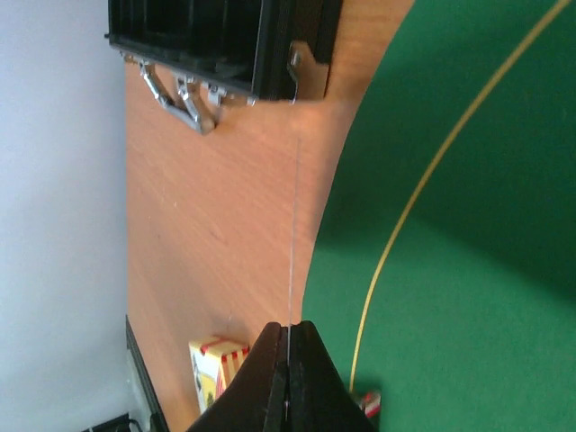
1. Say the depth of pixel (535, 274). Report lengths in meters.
That's 0.086m.
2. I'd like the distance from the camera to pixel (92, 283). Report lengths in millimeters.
Approximately 592mm.
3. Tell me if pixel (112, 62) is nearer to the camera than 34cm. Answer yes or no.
no
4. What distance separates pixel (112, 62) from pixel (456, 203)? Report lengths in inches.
~20.1in
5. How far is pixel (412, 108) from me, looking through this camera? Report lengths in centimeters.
Its depth is about 11.0cm.
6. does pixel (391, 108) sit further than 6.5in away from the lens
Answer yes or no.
no
